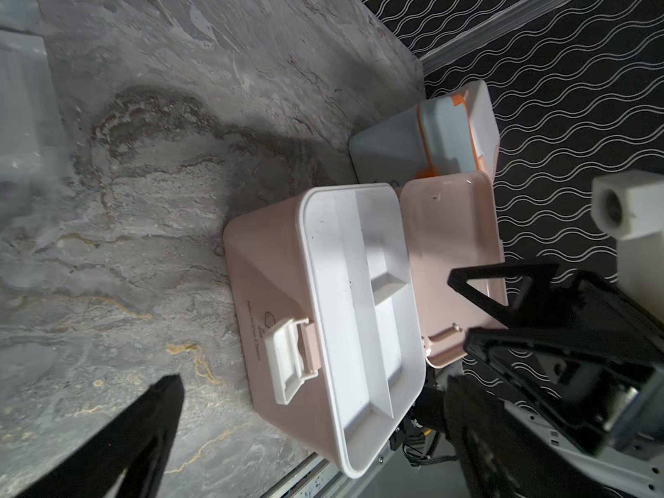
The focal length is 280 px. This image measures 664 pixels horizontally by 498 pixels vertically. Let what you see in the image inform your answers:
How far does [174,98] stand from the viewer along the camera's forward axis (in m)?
0.260

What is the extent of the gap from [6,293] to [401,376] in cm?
35.4

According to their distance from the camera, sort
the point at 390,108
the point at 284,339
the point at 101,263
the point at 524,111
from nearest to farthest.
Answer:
the point at 284,339
the point at 101,263
the point at 390,108
the point at 524,111

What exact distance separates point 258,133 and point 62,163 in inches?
7.56

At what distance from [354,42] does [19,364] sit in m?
0.610

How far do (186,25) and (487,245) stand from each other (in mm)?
447

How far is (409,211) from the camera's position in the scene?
0.360 m

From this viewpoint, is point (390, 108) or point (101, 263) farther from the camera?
point (390, 108)

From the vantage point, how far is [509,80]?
69.6cm

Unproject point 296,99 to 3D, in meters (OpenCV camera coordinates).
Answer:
(-0.052, -0.200, 0.387)

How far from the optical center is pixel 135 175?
23.1 centimetres

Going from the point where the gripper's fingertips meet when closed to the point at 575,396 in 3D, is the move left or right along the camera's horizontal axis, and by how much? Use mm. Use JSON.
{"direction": "right", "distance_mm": 145}

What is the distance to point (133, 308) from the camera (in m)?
0.225

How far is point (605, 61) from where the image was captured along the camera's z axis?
0.586m

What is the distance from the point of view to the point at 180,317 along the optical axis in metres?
0.253

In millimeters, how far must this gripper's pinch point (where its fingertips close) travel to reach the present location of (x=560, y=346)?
169

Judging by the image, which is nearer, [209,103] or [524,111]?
[209,103]

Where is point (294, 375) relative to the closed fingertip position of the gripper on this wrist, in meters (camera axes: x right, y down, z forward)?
(-0.022, 0.037, 0.101)

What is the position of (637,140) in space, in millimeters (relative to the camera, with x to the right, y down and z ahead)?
(584, -196, 559)

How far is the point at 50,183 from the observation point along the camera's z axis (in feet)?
0.624

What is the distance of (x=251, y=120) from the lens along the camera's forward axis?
1.075ft

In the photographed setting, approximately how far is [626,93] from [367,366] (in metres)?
0.727

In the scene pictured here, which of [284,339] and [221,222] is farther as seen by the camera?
[221,222]

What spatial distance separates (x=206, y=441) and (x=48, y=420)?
12.5cm

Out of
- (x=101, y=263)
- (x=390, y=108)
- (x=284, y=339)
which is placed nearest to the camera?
(x=284, y=339)

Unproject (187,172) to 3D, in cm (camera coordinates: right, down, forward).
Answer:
(-14.3, -7.2, 26.6)

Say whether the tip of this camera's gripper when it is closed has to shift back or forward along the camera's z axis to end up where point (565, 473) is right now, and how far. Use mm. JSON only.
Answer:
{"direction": "back", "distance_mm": 36}
